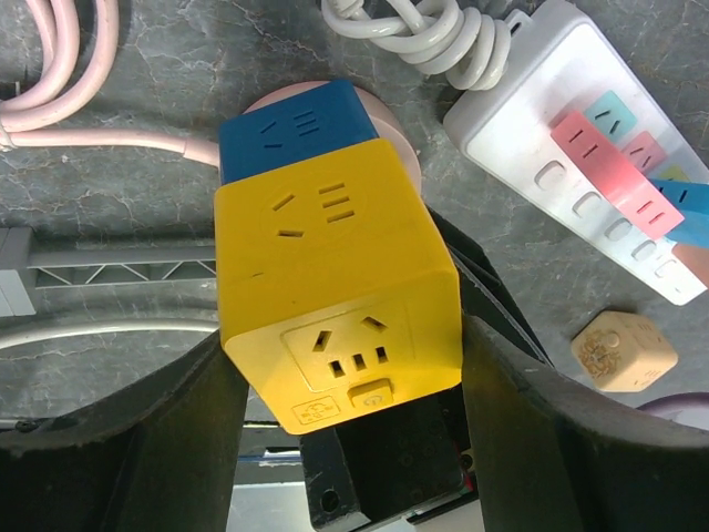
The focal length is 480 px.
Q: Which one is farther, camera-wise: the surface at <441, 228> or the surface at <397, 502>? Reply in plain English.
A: Out of the surface at <441, 228> and the surface at <397, 502>, the one further from the camera is the surface at <441, 228>.
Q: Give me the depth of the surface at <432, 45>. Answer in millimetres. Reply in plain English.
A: The photo places the surface at <432, 45> at a depth of 198 mm.
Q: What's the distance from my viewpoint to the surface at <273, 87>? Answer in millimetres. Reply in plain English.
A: Seen from the camera, the surface at <273, 87> lies at a depth of 223 mm.
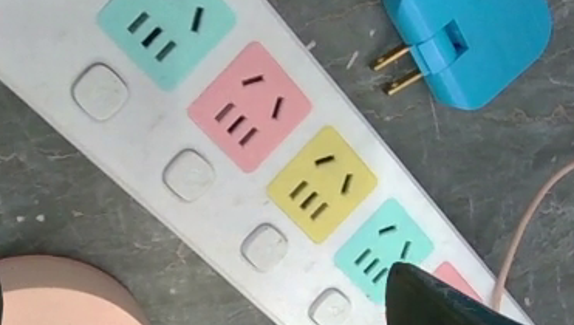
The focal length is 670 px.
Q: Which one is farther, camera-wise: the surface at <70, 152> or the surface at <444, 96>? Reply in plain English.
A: Out of the surface at <70, 152> and the surface at <444, 96>, the one further from the camera is the surface at <444, 96>.
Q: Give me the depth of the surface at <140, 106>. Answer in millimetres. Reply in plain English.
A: The photo places the surface at <140, 106> at a depth of 215 mm.
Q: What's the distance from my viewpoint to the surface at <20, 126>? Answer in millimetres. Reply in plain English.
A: Seen from the camera, the surface at <20, 126> lies at a depth of 229 mm.
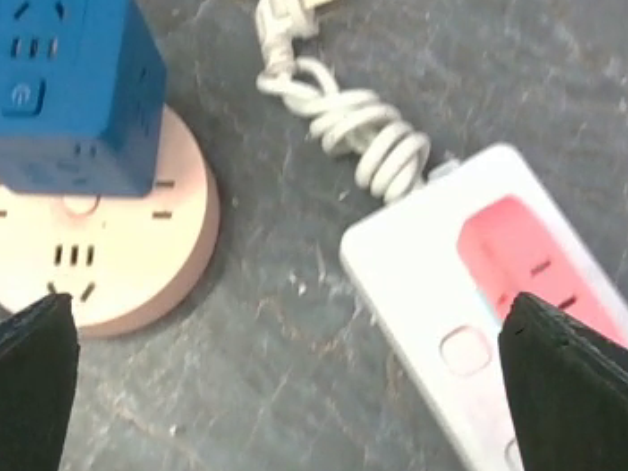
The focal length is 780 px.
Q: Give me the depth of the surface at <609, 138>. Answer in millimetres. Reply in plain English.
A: The photo places the surface at <609, 138> at a depth of 331 mm.
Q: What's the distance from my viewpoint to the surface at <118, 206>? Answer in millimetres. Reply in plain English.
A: Seen from the camera, the surface at <118, 206> lies at a depth of 300 mm.
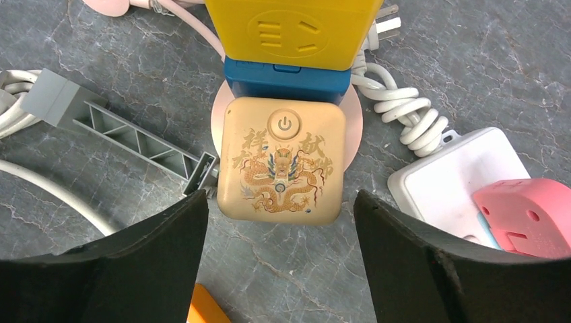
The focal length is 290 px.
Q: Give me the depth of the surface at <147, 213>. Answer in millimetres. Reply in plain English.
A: The photo places the surface at <147, 213> at a depth of 216 mm.
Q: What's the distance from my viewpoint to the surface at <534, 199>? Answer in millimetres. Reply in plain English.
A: Seen from the camera, the surface at <534, 199> lies at a depth of 134 mm.
